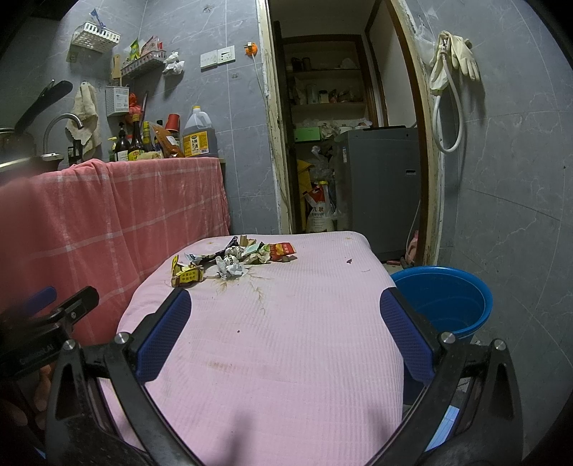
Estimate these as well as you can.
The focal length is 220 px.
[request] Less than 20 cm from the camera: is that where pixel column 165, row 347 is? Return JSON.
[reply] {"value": true}
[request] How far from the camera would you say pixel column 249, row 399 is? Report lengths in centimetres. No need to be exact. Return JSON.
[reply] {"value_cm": 15}
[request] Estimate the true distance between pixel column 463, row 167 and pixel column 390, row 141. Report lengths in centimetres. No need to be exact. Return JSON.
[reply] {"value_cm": 51}
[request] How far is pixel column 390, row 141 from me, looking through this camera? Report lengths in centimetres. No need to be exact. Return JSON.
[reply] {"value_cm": 111}
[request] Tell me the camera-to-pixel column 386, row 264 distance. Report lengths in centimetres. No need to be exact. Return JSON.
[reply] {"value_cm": 134}
